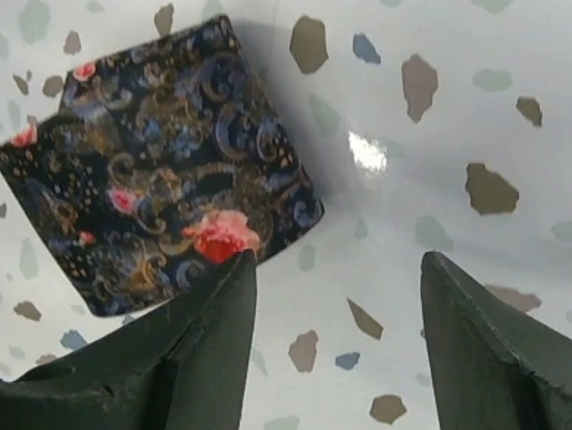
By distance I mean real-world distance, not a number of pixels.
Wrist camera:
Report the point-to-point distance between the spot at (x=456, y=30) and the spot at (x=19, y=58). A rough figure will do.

around 190 millimetres

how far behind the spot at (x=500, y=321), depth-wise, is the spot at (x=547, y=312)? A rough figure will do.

around 90 millimetres

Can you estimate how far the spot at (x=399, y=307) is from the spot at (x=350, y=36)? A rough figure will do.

around 97 millimetres

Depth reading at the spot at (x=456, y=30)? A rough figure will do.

around 171 millimetres

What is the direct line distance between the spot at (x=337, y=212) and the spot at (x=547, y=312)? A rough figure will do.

around 79 millimetres

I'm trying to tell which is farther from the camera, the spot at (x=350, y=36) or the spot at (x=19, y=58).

the spot at (x=19, y=58)

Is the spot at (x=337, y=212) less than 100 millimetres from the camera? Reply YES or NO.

NO

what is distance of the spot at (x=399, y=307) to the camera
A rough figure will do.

around 209 millimetres

